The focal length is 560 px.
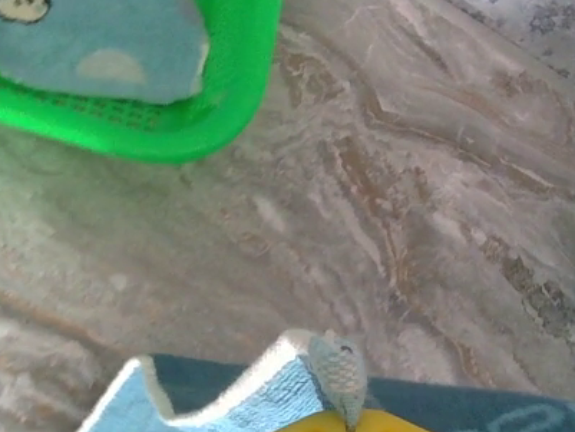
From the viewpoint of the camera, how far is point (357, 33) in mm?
485

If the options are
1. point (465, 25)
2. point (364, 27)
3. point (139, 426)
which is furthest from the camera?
point (465, 25)

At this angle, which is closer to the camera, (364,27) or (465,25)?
(364,27)

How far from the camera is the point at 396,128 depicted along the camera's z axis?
1.553ft

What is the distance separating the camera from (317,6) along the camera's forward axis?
478 millimetres

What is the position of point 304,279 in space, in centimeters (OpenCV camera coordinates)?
(1.3, 4.6, 41.2)

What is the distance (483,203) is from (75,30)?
346 millimetres

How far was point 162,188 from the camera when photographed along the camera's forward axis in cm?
39.5

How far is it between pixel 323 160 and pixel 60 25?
0.203 m

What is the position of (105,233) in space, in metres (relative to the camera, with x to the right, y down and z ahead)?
(-0.117, 0.011, 0.376)

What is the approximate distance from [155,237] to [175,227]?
0.59 inches

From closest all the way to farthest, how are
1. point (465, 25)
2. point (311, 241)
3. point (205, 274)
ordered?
1. point (205, 274)
2. point (311, 241)
3. point (465, 25)

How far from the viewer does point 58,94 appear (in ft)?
1.255

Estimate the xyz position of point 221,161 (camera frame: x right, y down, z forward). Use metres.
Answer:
(-0.047, -0.039, 0.414)

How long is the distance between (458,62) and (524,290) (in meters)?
0.218

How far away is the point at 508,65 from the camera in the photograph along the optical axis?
538 mm

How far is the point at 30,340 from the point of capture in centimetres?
34.6

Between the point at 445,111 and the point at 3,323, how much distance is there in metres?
0.378

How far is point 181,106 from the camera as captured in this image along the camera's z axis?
402 millimetres

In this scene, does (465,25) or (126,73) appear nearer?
(126,73)

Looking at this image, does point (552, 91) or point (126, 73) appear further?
point (552, 91)

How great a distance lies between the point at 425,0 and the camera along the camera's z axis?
522 mm

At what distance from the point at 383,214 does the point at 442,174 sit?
0.073 meters
